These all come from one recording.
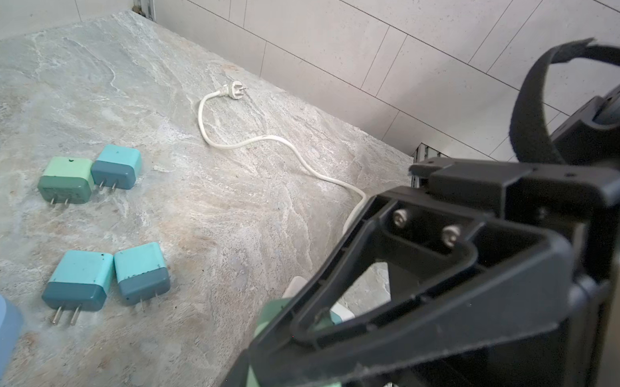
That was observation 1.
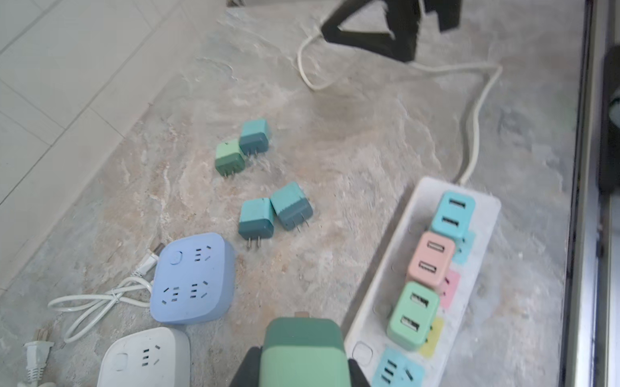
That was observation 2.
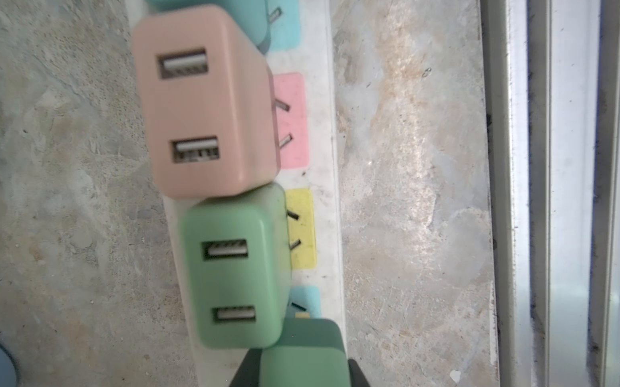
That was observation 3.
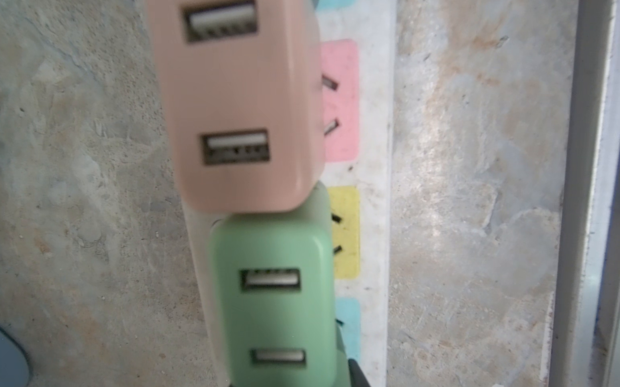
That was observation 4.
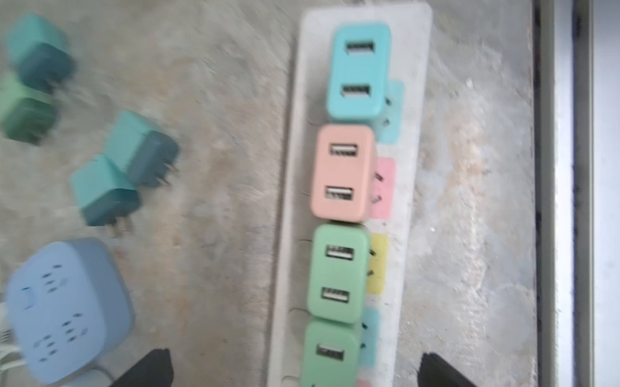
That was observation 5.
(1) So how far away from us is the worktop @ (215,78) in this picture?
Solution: 221 mm
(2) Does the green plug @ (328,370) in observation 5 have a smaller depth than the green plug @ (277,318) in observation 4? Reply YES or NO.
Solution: NO
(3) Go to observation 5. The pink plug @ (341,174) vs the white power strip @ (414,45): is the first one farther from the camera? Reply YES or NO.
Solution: NO
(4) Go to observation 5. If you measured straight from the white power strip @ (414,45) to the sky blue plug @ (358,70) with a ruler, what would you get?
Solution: 64 mm
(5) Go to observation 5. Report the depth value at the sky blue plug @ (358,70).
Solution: 123 mm
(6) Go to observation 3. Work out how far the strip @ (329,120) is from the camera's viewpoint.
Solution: 109 mm
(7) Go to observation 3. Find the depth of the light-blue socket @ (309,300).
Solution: 122 mm
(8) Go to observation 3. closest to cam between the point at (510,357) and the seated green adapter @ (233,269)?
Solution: The seated green adapter @ (233,269)
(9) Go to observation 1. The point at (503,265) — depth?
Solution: 68 mm
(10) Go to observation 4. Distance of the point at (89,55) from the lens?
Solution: 115 mm
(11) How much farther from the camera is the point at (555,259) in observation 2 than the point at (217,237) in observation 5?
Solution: 53 mm
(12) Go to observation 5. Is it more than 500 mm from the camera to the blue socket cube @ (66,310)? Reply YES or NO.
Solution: NO
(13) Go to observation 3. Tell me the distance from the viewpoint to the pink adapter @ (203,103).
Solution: 62 mm
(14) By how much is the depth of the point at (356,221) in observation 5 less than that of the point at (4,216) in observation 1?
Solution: 130 mm
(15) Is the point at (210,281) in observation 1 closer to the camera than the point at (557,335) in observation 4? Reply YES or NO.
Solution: NO
